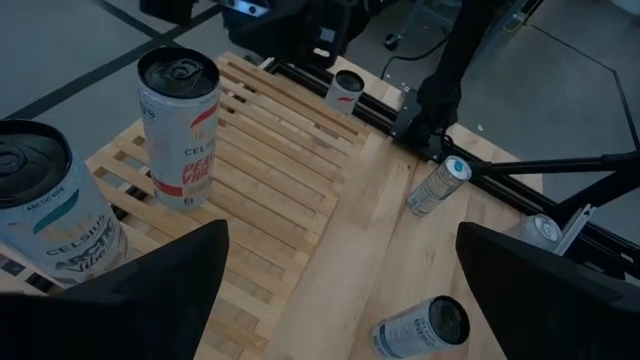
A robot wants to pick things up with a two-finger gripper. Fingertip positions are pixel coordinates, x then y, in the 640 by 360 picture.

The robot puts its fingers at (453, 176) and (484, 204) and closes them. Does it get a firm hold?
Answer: No

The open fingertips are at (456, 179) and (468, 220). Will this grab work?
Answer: No

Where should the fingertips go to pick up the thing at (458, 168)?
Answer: [[434, 163], [463, 191]]

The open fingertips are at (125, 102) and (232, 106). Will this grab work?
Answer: Yes

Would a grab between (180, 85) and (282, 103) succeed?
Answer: No

